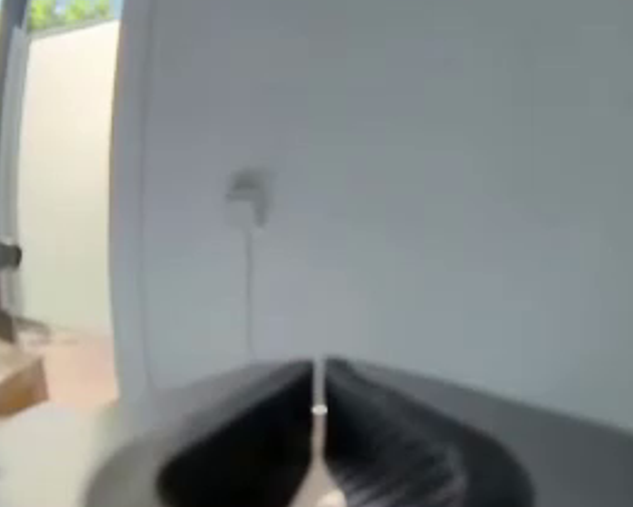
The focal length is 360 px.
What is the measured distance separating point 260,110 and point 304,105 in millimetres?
105

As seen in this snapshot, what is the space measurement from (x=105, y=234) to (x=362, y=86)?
107.2 centimetres

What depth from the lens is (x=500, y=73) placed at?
724 millimetres

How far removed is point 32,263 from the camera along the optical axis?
1.357 meters

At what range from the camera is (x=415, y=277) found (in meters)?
0.813

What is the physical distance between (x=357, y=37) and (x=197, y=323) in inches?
31.29

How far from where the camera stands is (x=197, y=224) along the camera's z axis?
85.9 centimetres

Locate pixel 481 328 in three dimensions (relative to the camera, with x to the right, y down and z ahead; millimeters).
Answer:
(376, 180, 810)

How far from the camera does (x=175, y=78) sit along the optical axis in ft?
2.677

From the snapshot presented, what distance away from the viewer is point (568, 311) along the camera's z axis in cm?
77.9

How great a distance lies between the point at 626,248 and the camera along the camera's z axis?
74.2cm

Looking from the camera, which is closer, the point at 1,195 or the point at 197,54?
the point at 197,54

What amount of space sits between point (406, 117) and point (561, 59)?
0.420 metres

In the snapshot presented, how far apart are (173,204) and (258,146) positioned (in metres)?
0.258

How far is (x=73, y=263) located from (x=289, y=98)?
1.124m

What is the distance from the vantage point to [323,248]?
0.831m

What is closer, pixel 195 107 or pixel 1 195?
pixel 195 107

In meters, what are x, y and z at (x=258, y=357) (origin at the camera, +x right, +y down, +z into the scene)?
(-0.139, 0.254, 0.884)

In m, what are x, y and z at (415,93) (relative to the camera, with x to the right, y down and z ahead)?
(0.228, -0.356, 0.756)

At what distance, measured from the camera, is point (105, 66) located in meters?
1.203

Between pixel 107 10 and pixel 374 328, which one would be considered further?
pixel 107 10
